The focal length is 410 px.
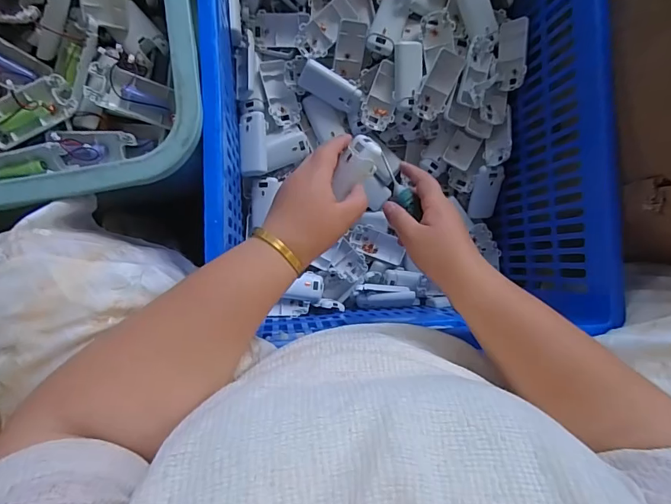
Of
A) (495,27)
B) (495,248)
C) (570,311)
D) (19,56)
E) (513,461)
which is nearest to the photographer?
(513,461)

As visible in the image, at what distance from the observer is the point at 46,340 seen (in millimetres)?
314

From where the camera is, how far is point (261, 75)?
1.962 feet

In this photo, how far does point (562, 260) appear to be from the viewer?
0.538m

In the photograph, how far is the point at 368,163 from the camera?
1.354 feet

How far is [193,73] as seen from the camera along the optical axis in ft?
1.297

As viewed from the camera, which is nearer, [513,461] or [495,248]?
[513,461]

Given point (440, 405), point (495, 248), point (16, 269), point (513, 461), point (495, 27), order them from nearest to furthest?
point (513, 461)
point (440, 405)
point (16, 269)
point (495, 27)
point (495, 248)

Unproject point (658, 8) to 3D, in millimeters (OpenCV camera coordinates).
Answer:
(319, -241, 405)

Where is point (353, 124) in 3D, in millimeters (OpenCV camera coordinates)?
(28, -197, 635)

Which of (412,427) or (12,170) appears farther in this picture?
(12,170)

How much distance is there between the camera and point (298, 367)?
1.027 ft

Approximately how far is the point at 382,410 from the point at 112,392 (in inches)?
7.31

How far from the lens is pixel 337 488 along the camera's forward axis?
213 millimetres

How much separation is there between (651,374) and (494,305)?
18.8 cm

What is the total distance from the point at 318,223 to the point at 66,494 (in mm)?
261

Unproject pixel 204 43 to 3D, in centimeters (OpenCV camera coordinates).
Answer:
(-13.0, -20.6, 40.6)

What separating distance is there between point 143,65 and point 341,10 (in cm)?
28.6

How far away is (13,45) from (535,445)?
57.7 centimetres

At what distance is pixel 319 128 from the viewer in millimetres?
636

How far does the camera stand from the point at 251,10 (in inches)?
23.05

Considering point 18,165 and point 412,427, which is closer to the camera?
point 412,427

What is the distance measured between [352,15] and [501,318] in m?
0.458
